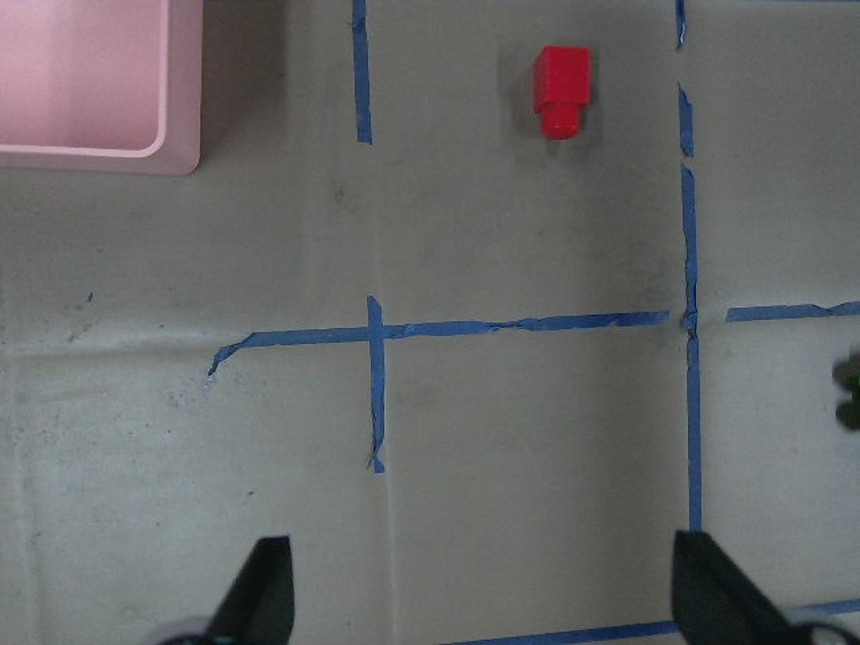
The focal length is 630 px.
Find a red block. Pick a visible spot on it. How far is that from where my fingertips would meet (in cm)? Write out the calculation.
Where the fingertips would meet: at (478, 547), depth ≈ 16.0 cm
Red block: at (562, 67), depth ≈ 42.1 cm
Forward = object depth - fingertip depth = 42.1 - 16.0 = 26.1 cm
Right of the fingertips ≈ 7.5 cm
Down from the fingertips ≈ -22.9 cm
Total distance = √(forward² + right² + down²) = √(26.1² + 7.5² + (-22.9)²) = 35.5 cm
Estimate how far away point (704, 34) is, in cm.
46.2
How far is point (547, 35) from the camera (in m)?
0.451
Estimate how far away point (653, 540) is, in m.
0.480
